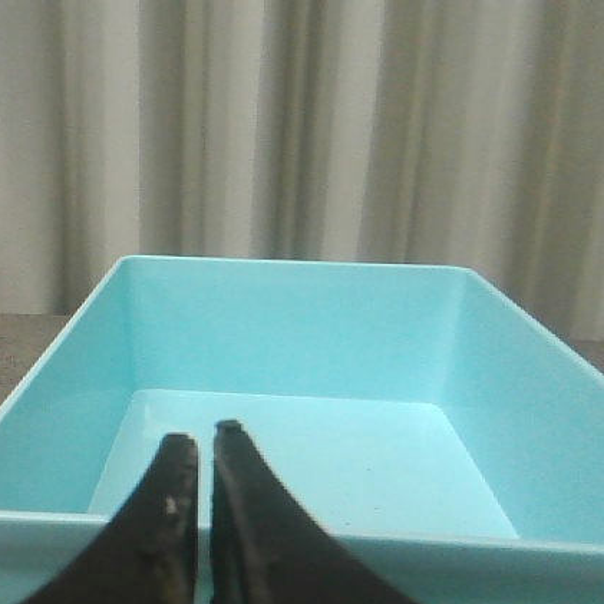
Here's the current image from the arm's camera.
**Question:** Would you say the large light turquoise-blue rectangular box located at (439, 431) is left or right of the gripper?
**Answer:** right

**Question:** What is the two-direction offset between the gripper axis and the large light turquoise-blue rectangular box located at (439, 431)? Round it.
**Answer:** right 15 cm / down 16 cm

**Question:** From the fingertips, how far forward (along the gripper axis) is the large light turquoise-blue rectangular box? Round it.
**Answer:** approx. 30 cm

